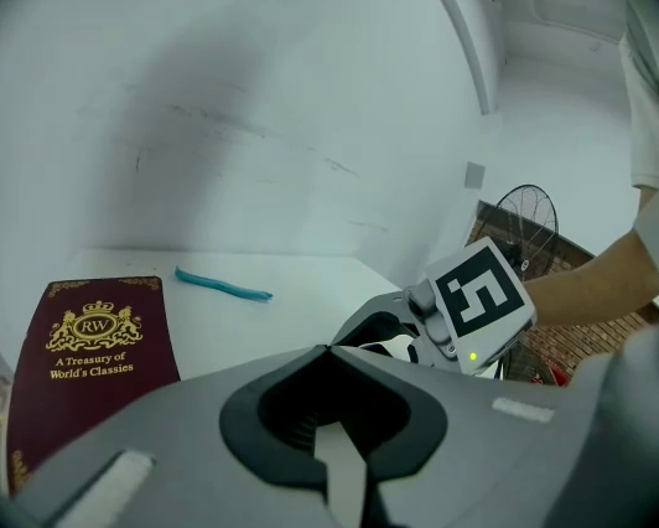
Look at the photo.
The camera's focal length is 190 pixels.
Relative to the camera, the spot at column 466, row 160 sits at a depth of 113 cm.
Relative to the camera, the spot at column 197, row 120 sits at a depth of 24 cm.
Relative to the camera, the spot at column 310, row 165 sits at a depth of 44 cm.
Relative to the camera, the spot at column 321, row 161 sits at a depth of 46 cm.
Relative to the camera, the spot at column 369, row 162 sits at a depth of 56 cm.
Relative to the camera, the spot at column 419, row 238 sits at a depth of 113 cm.
